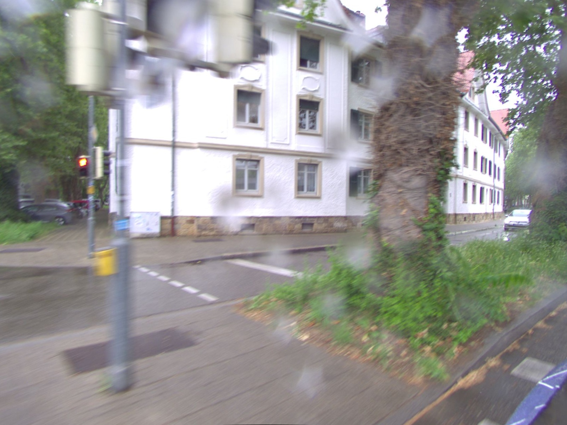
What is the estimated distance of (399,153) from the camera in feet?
15.8

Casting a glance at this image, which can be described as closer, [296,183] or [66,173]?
[296,183]

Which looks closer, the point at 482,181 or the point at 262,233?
the point at 262,233

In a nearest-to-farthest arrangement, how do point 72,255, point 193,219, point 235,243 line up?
point 72,255 < point 235,243 < point 193,219

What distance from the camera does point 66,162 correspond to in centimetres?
3636

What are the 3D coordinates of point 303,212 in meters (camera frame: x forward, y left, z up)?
(17.11, -0.97, 0.00)

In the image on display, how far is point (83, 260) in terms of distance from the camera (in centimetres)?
957

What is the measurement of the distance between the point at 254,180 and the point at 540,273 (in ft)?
38.5

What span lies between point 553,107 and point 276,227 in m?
10.6

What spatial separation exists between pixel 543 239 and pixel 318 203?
371 inches

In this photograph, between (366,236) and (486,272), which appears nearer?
(366,236)

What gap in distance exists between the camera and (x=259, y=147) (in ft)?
52.2

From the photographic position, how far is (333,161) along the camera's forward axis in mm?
17815

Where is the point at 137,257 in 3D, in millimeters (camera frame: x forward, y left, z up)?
(10179, 4292, -1279)

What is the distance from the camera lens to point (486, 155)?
121 ft

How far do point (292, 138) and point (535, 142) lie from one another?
30.4ft

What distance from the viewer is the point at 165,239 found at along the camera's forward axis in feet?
44.5

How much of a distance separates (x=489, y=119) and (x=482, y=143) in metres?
3.32

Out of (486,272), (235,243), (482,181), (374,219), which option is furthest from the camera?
(482,181)

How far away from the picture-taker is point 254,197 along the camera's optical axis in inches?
630

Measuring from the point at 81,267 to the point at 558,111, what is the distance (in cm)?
1332

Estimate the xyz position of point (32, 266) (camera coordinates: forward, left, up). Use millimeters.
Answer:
(8685, 6399, -1321)

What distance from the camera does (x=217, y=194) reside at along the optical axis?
15212 millimetres
